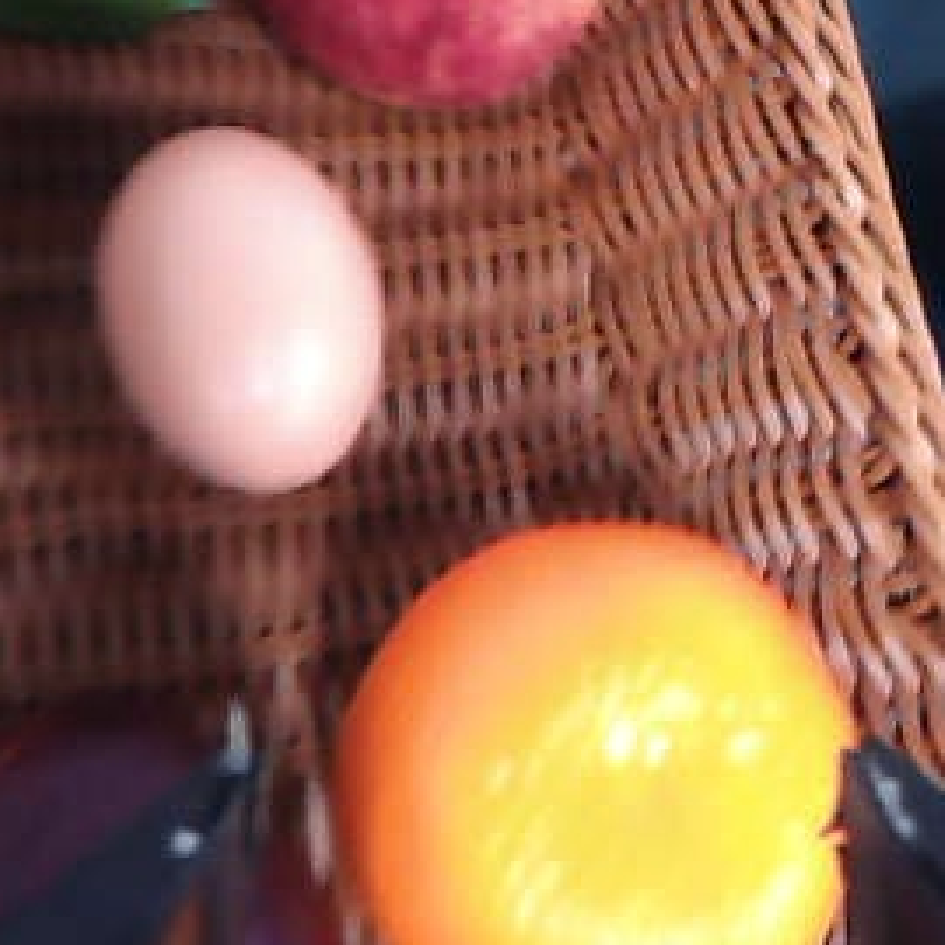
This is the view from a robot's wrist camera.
Operator: gripper aperture needed for the egg? In cm, please. Tell me briefly.
Robot: Roughly 4.3cm.
Operator: Along the viewing direction, how far away is the orange? In cm, please. Tell me briefly.
Robot: The orange sits about 21.7cm away.
Operator: Estimate the camera's range to the egg. In cm, please. Tell me briefly.
Robot: The egg sits about 24.0cm away.
